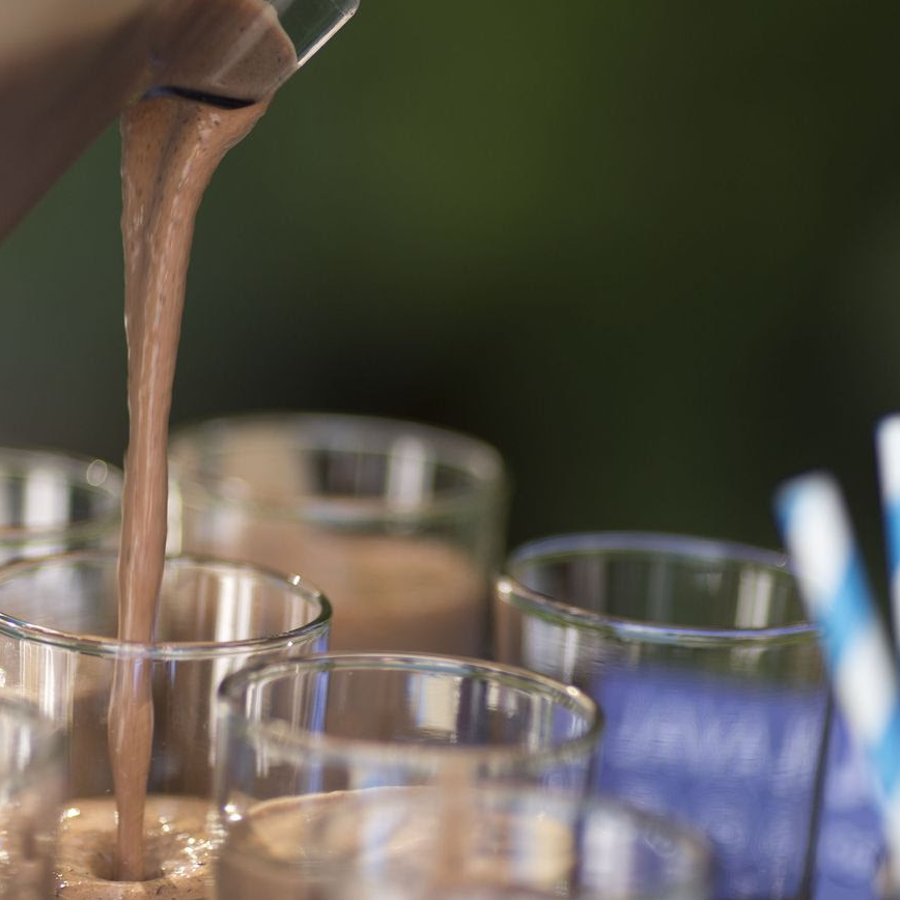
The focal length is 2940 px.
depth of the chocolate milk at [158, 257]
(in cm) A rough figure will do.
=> 44
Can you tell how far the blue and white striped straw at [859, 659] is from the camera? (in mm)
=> 549
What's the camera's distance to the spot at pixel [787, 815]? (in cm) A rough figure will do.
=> 45
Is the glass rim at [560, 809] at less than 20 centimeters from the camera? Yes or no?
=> No
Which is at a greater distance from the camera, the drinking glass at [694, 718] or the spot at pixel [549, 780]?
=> drinking glass at [694, 718]
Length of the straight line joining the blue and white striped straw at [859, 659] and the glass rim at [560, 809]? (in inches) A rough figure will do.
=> 8
